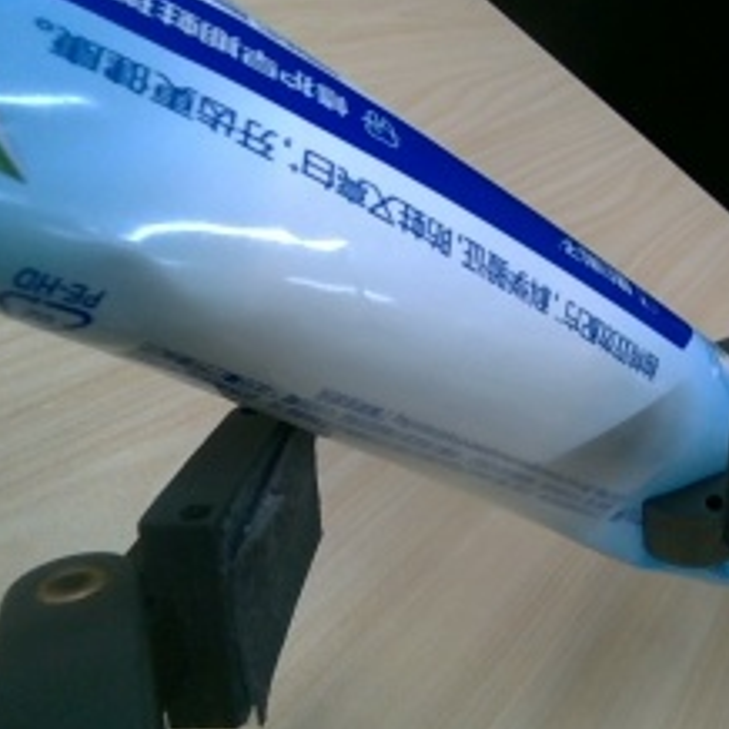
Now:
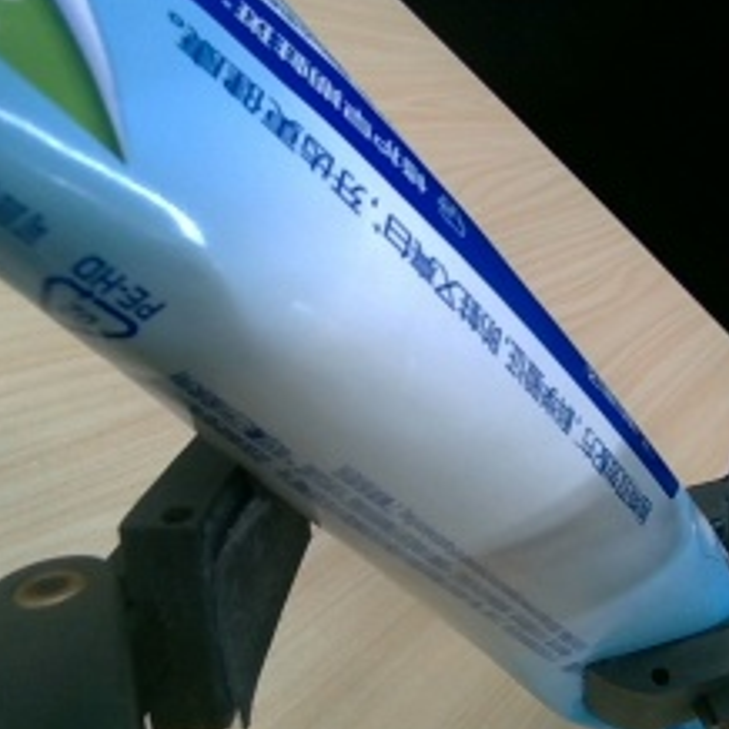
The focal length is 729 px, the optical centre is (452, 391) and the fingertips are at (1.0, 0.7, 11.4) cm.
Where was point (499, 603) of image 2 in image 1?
[524, 477]
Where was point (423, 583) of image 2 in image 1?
[448, 474]
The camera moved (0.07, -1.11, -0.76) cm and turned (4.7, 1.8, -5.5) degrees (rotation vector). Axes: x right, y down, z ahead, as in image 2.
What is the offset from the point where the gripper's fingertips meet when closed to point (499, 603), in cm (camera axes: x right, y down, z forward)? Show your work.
Match in image 1: (524, 477)
Lens distortion: small
Corrected for the turn = (524, 477) rotated by (-4.7, -1.8, 5.5) degrees = (490, 544)
Parallax in y = 544 − 603 = -59 px
Pixels from centre = 544 − 391 = 153 px
Depth = (focal length × move down − pixels from centre × move ahead) / parallax = (729 × (-1.11) − 153 × (-0.76)) / (-59) = (-809.19 − (-116.28)) / (-59) = -692.91 / (-59) = 11.7 cm
Right of the camera = (x − centre x) × depth / focal length = (499 − 452) × 11.7 / 729 = 0.8 cm
Down from the camera = (y − centre y) × depth / focal length = (603 − 391) × 11.7 / 729 = 3.4 cm
From the fingertips = (right, down, depth) − fingertips = (0.8, 3.4, 11.7) − (1.0, 0.7, 11.4) = (-0.2, 2.7, 0.3) cm
Would closing now pinch that exact spot? no
